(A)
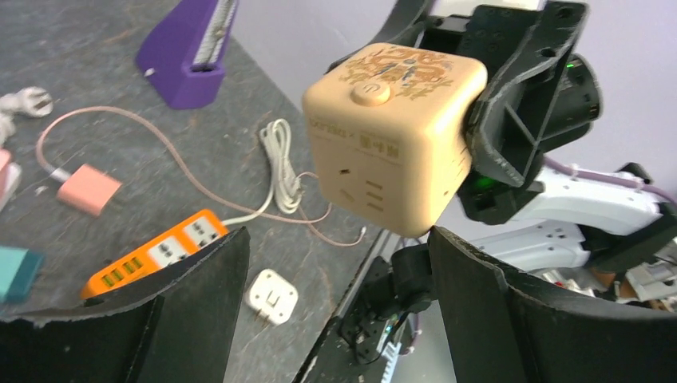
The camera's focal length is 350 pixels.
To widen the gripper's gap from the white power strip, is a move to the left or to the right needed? right
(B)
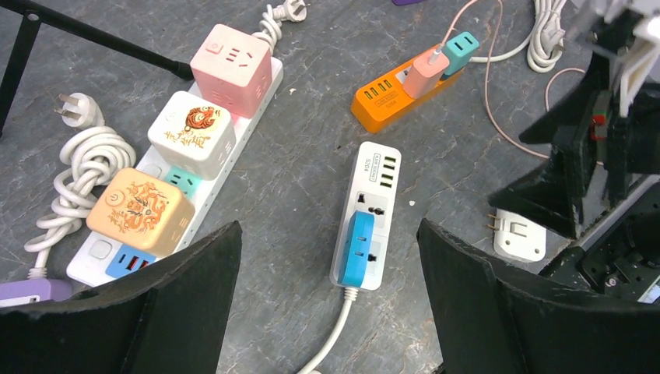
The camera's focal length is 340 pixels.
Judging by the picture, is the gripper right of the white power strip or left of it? right
